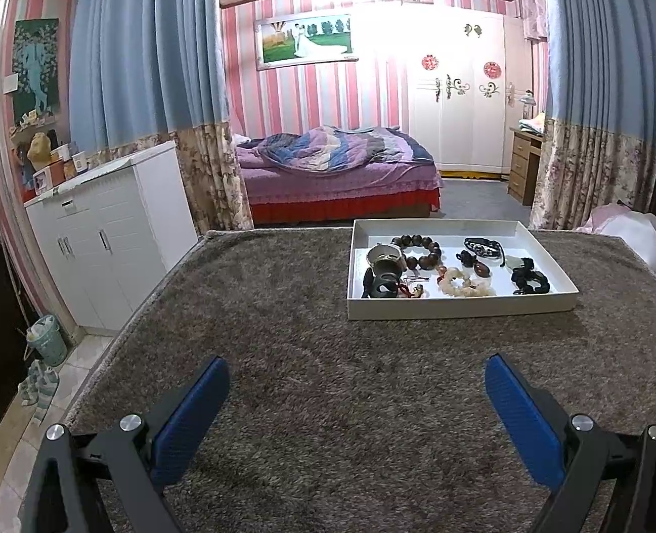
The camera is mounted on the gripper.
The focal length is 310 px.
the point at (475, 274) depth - 0.45 m
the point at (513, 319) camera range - 0.35 m
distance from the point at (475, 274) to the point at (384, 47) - 3.77 m
